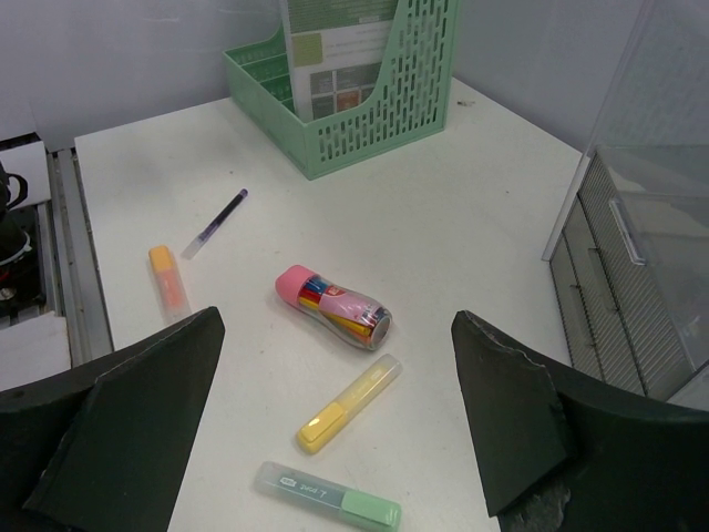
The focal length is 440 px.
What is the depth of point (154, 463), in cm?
10.2
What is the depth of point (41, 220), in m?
0.600
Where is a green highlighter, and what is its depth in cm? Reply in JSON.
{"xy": [348, 504], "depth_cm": 33.1}
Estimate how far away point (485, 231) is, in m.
0.558
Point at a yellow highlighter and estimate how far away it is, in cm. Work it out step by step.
Location: (321, 429)
Edges: (301, 446), (397, 360)
Size in pixels = √((397 − 301)² + (446 − 360)²) = 129 px
True size ≈ 11.9 cm
Depth = focal length × true size ÷ size in pixels = 440 × 11.9 ÷ 129 = 40.6 cm
